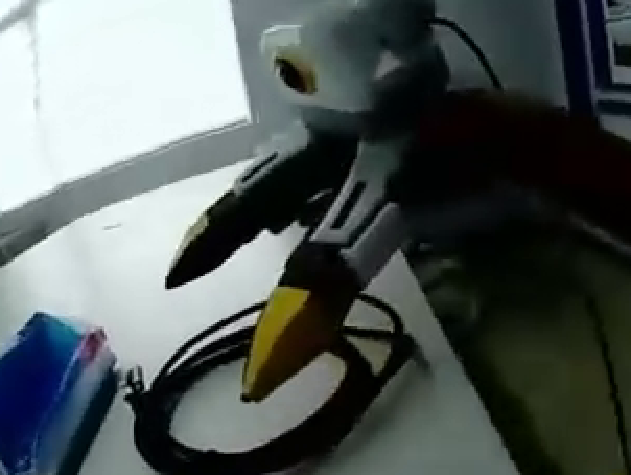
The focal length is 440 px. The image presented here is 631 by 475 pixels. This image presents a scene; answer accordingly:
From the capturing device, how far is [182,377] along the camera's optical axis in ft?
0.80

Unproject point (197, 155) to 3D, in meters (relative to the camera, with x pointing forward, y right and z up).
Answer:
(2.161, -0.604, 0.411)

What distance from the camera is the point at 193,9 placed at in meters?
1.99

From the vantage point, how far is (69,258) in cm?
78.3

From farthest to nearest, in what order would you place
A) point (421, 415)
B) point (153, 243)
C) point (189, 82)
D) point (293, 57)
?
1. point (189, 82)
2. point (153, 243)
3. point (293, 57)
4. point (421, 415)

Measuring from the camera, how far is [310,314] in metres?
0.15

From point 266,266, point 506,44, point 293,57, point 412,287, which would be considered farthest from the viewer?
point 506,44

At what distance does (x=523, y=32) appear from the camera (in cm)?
185.0

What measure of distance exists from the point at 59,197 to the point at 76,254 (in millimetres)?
1755

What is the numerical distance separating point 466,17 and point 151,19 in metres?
1.58

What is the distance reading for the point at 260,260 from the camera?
42.3 centimetres

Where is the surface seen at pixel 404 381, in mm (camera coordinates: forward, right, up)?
(195, 40, -67)

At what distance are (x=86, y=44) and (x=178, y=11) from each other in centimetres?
56.0

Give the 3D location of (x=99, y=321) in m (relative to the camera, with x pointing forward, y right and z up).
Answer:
(0.392, -0.216, -0.073)

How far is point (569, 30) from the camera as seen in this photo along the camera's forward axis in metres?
1.67

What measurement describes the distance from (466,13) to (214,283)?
2.01m

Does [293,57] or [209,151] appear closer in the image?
[293,57]

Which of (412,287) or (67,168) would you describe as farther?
(67,168)

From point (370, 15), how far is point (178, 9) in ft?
7.32

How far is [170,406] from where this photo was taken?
0.22 m

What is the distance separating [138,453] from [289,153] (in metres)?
0.18

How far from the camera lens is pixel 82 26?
6.594 feet

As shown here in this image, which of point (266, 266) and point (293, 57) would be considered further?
point (266, 266)
